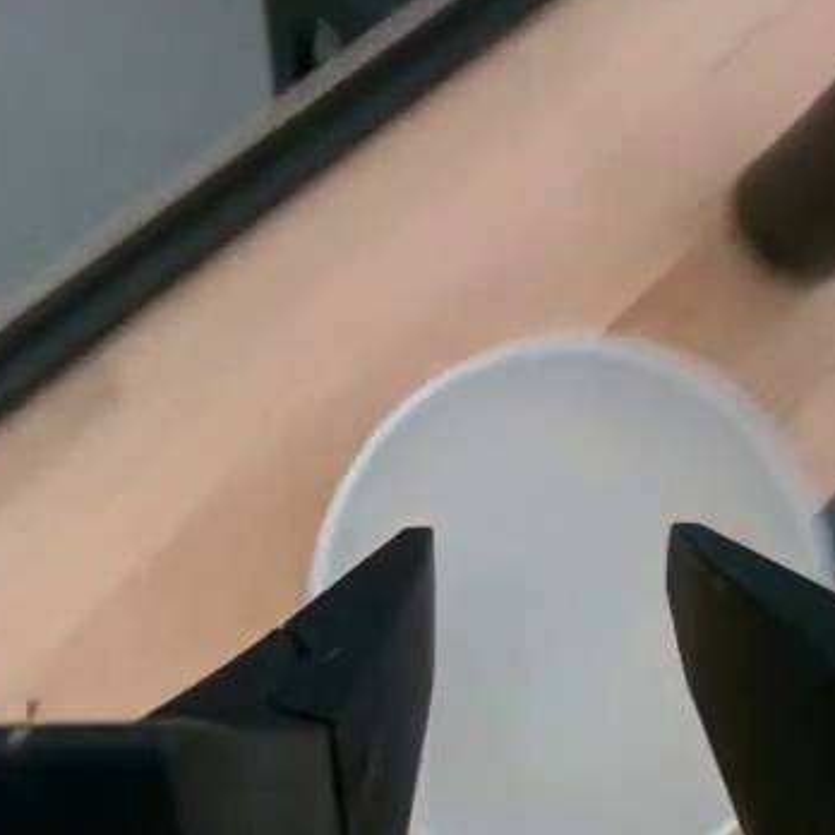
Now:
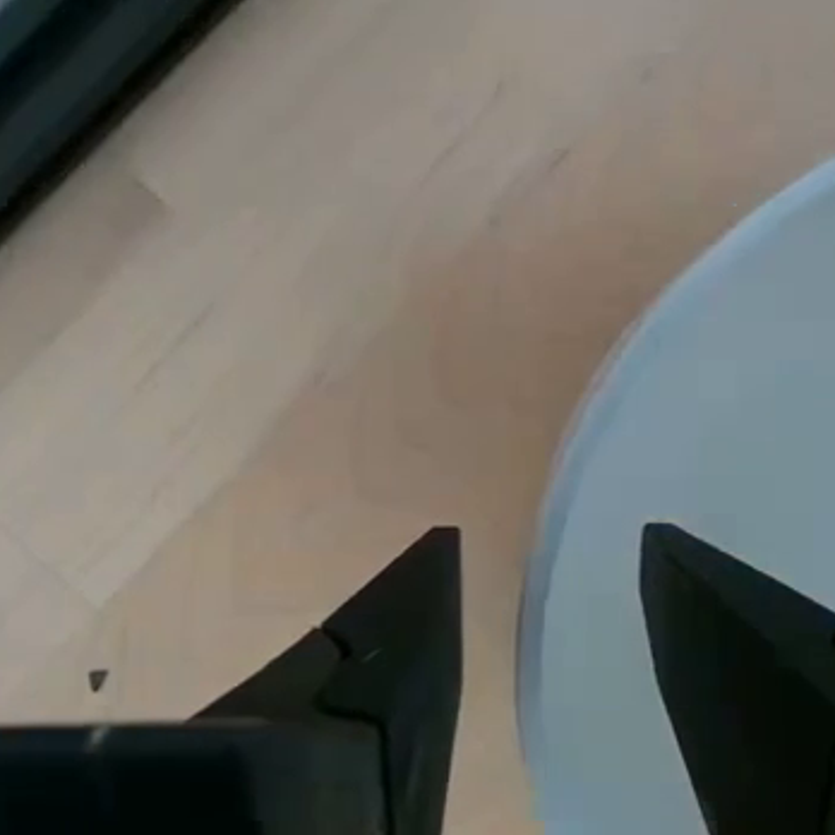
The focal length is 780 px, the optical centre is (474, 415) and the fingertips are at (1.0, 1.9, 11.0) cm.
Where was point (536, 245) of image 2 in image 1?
[349, 429]
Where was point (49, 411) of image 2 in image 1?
[24, 521]
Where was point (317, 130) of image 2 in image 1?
[227, 351]
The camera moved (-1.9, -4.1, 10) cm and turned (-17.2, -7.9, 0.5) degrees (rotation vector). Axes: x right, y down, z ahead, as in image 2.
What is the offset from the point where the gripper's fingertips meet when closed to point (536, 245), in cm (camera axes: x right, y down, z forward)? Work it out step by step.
Same point in image 1: (349, 429)
Lens distortion: small
Corrected for the turn = (349, 429) rotated by (17.2, 7.9, -0.5) degrees = (455, 190)
Parallax in x = 455 − 536 = -81 px
Pixels from centre = 455 − 474 = -19 px
Depth = (focal length × move right − pixels from centre × move ahead) ÷ parallax = (780 × (-1.9) − (-19) × 10) ÷ (-81) = (-1482 − (-190)) ÷ (-81) = -1292 ÷ (-81) = 16.0 cm
Right of the camera = (x − centre x) × depth ÷ focal length = (536 − 474) × 16.0 ÷ 780 = 1.3 cm
Down from the camera = (y − centre y) × depth ÷ focal length = (245 − 415) × 16.0 ÷ 780 = -3.5 cm
Offset = (right, down, depth) − fingertips = (1.3, -3.5, 16.0) − (1.0, 1.9, 11.0) = (0.3, -5.4, 5.0) cm
Would closing now pinch that exact spot? no
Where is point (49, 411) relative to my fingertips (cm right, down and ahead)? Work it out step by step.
Same point in image 1: (24, 521)
Lens distortion: small
Corrected for the turn = (24, 521) rotated by (17.2, 7.9, -0.5) degrees = (156, 289)
Parallax in y = 289 − 411 = -122 px
Pixels from centre = 289 − 415 = -126 px
Depth = (focal length × move down − pixels from centre × move ahead) ÷ parallax = (780 × (-4.1) − (-126) × 10) ÷ (-122) = (-3198 − (-1260)) ÷ (-122) = -1938 ÷ (-122) = 15.9 cm
Right of the camera = (x − centre x) × depth ÷ focal length = (49 − 474) × 15.9 ÷ 780 = -8.7 cm
Down from the camera = (y − centre y) × depth ÷ focal length = (411 − 415) × 15.9 ÷ 780 = -0.1 cm
Offset = (right, down, depth) − fingertips = (-8.7, -0.1, 15.9) − (1.0, 1.9, 11.0) = (-9.7, -2.0, 4.9) cm
Would closing now pinch that exact spot? no
